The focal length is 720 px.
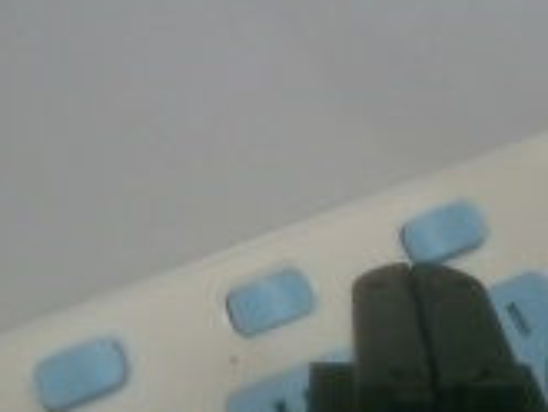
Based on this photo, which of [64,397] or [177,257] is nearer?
[64,397]

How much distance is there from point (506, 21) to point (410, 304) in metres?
0.162

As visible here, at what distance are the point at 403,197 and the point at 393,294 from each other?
0.070m

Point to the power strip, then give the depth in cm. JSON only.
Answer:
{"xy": [144, 333], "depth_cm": 15.7}

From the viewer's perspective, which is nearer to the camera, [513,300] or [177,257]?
[513,300]

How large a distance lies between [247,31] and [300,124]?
0.037m

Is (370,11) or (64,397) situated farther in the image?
(370,11)

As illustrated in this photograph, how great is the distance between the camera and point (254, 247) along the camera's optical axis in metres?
0.166

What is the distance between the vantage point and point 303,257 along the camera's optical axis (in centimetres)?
16.4

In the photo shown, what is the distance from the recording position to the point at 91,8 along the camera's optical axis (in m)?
0.238

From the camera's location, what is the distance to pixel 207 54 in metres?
0.229

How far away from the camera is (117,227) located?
7.99 inches

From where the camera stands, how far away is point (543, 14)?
233mm

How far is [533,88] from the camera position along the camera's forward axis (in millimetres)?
221

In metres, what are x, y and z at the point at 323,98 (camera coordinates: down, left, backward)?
(-0.032, -0.016, -0.221)

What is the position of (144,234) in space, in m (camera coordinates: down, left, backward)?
(0.008, 0.035, -0.202)

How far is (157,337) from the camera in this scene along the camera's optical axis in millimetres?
157

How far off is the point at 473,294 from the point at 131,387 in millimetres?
82
